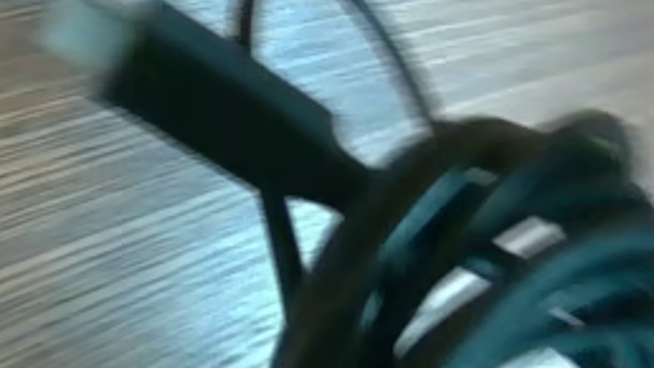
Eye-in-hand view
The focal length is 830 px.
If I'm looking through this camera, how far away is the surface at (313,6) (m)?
0.206 m.
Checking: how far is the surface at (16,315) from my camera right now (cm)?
16.3 cm.
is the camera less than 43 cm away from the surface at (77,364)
Yep.
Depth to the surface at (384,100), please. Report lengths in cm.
23.0 cm.
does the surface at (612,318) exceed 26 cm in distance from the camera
Nope.
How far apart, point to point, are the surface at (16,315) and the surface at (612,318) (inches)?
4.5 in.
